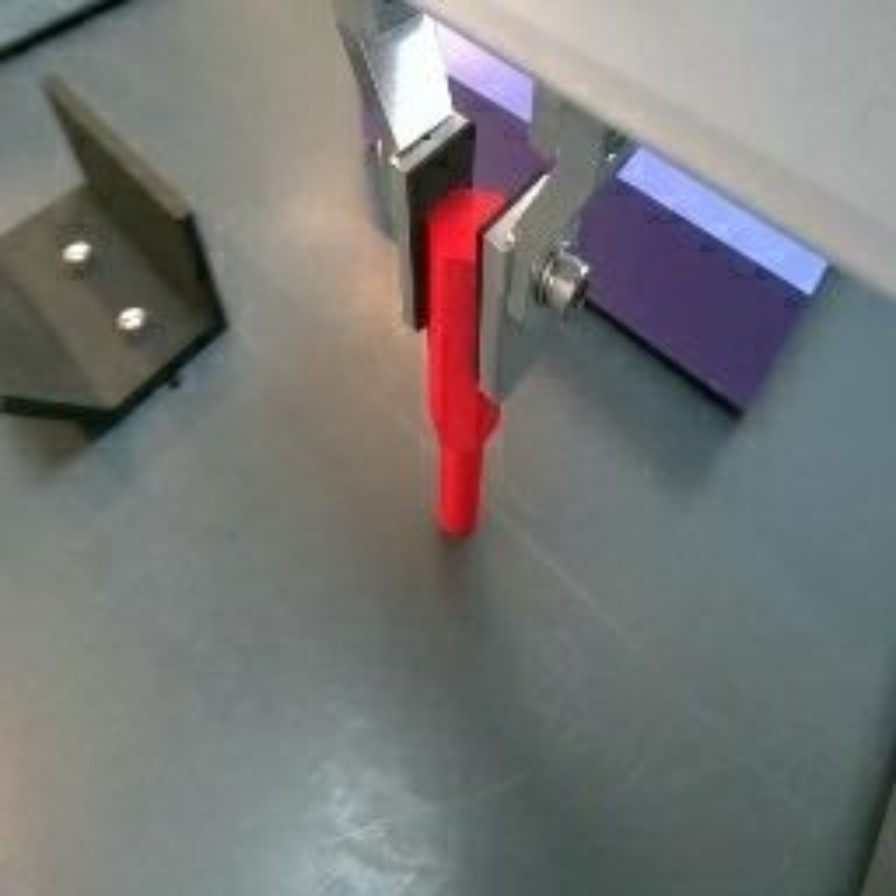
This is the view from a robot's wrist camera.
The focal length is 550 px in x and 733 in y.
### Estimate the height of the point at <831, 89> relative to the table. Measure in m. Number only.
0.153

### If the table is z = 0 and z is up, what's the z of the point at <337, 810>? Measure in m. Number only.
0.000

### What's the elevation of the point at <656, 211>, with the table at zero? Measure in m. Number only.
0.051

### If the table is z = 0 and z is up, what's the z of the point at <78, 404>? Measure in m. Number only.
0.017

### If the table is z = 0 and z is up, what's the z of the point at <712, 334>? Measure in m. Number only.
0.024

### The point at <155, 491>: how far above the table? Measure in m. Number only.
0.000

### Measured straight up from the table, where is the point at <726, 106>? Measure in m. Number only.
0.148

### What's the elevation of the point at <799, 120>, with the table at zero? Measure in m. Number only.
0.150

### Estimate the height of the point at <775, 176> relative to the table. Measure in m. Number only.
0.145

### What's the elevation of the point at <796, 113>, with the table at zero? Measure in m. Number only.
0.150

